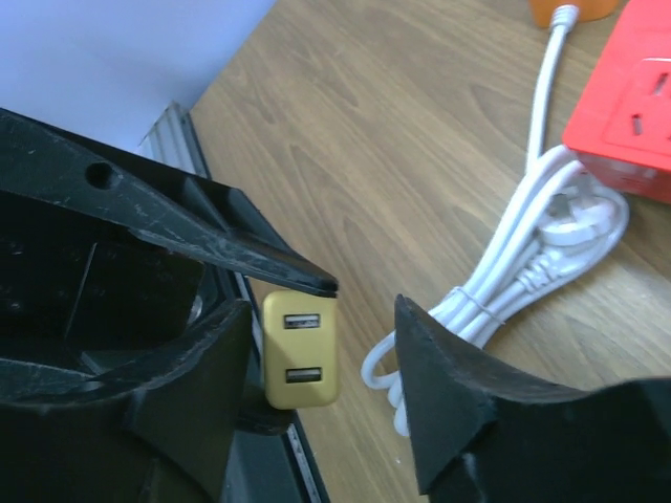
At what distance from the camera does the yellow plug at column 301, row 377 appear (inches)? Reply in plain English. In this image, the depth of the yellow plug at column 301, row 377 is roughly 5.5 inches.
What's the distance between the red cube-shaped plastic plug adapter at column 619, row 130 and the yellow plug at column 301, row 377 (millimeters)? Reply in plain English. The Euclidean distance from the red cube-shaped plastic plug adapter at column 619, row 130 to the yellow plug at column 301, row 377 measures 141 millimeters.
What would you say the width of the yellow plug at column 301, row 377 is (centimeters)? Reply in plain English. The yellow plug at column 301, row 377 is approximately 2.5 centimeters in width.
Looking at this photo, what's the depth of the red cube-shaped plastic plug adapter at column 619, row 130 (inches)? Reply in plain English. The camera sees the red cube-shaped plastic plug adapter at column 619, row 130 at a depth of 5.7 inches.
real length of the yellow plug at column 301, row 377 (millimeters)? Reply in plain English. The longest measurement of the yellow plug at column 301, row 377 is around 39 millimeters.
